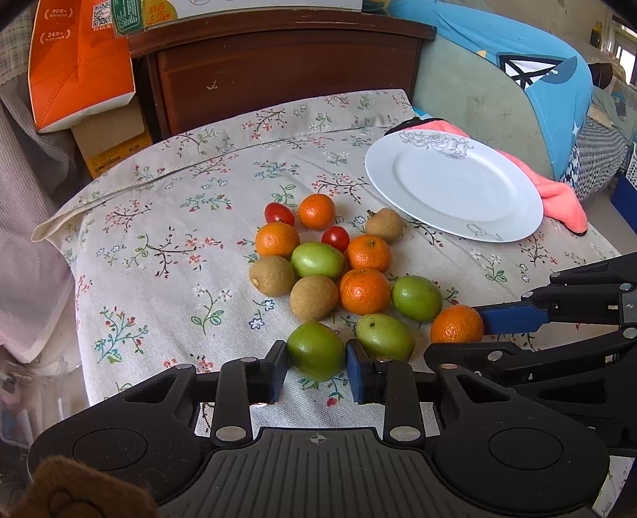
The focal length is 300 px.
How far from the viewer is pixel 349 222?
0.245 meters

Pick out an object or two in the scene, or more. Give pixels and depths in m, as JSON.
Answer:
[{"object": "green fruit", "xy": [316, 350], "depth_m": 0.136}, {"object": "floral tablecloth", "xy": [167, 223], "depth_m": 0.239}]

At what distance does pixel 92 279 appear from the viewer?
0.198 meters

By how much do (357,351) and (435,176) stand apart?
0.799 feet

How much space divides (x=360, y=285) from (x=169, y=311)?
0.423ft

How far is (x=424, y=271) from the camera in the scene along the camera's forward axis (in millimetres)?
213

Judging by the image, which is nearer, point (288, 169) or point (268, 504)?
point (268, 504)

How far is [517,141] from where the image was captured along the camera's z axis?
35.7cm

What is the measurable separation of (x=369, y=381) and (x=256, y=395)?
0.136 feet

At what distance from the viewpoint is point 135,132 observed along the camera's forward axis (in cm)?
37.6

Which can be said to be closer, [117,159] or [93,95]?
[93,95]

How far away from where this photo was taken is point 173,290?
196 mm

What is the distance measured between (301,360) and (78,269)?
0.780ft

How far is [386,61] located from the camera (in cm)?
39.6

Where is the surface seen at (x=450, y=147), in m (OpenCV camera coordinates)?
(0.165, -0.162, 0.325)

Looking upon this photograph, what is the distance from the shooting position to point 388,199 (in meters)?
0.251

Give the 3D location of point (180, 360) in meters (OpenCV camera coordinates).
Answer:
(-0.085, 0.052, 0.162)

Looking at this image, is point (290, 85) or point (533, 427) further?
point (290, 85)
